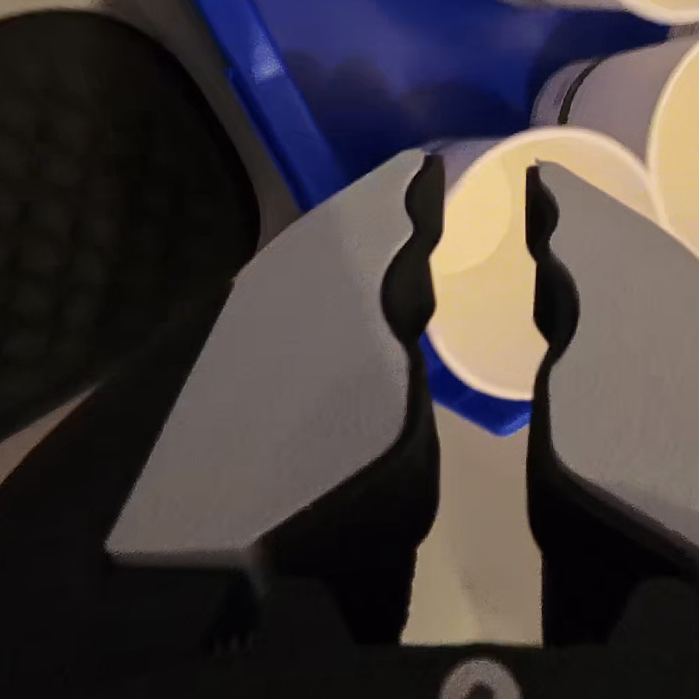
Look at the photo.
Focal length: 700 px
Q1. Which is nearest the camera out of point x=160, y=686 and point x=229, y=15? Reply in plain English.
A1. It's point x=160, y=686.

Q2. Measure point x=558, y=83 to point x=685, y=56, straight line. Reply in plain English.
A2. The distance is about 9.3 cm.

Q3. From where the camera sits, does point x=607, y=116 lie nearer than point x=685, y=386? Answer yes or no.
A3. no

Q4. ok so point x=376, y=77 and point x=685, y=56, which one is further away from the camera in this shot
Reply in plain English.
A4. Point x=376, y=77 is further.

